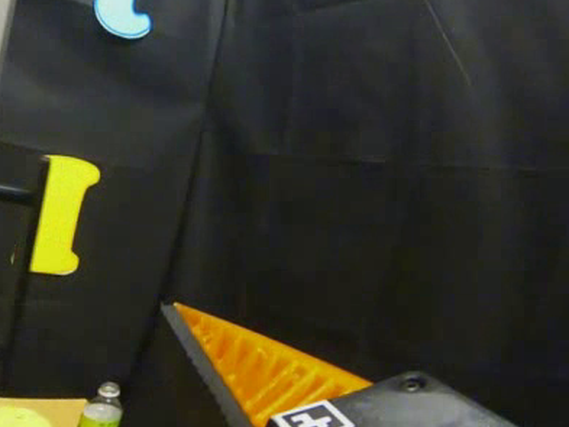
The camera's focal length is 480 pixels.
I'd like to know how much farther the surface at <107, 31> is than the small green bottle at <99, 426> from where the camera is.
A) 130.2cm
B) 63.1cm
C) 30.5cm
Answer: C
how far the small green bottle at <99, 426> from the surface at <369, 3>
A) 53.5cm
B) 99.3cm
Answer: B
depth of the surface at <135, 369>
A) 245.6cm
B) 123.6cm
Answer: B
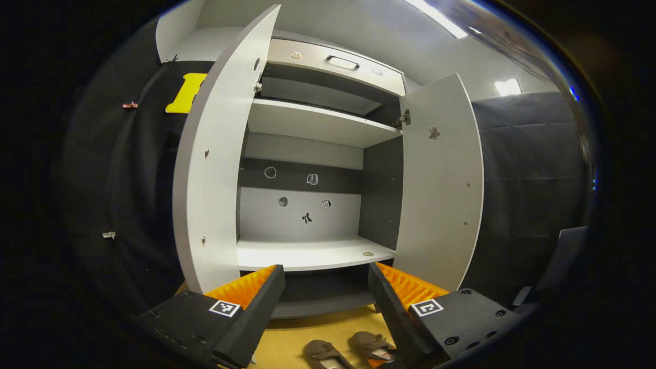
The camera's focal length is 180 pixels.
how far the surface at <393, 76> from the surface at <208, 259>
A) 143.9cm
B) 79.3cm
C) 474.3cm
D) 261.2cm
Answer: B
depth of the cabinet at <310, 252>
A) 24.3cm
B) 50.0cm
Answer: B
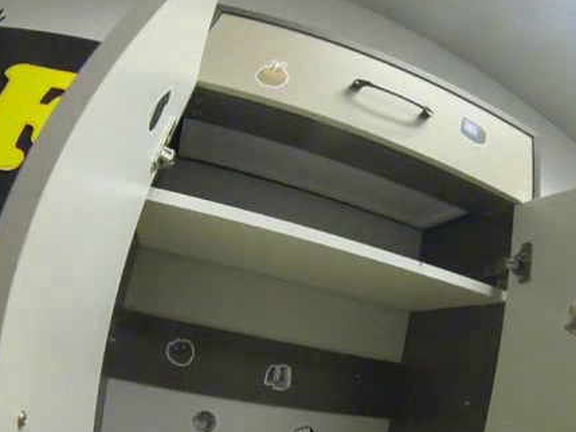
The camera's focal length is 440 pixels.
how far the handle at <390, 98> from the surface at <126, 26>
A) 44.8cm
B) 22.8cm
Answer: A
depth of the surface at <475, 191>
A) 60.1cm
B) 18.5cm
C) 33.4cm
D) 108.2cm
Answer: A
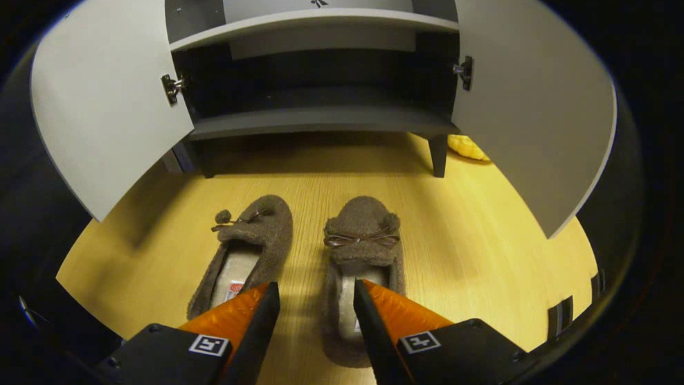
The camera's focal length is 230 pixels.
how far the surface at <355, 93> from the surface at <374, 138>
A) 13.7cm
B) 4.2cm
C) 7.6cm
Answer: A
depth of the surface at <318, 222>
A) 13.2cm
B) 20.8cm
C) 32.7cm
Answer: C
